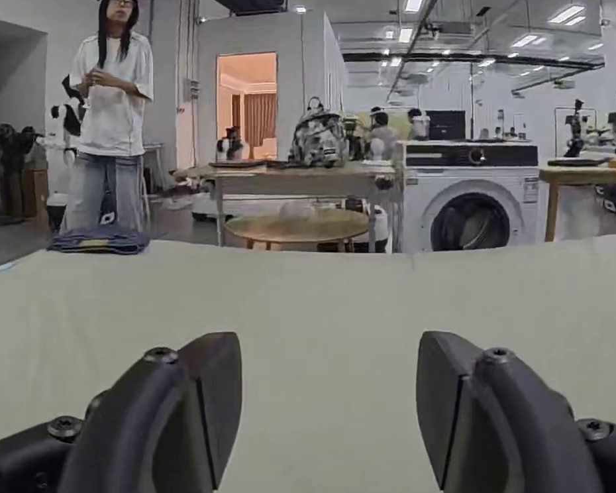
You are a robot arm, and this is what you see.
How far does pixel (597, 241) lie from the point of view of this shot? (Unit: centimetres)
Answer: Close to 92.7 centimetres.
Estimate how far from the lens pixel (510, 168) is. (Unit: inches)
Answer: Approximately 53.5 inches.
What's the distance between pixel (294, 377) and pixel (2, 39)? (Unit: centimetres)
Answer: They're about 575.6 centimetres apart.
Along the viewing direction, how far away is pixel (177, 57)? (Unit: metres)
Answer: 5.458 metres from the camera.
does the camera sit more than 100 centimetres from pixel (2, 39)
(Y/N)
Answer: Y
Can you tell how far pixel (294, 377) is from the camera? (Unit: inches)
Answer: 19.7 inches or so.
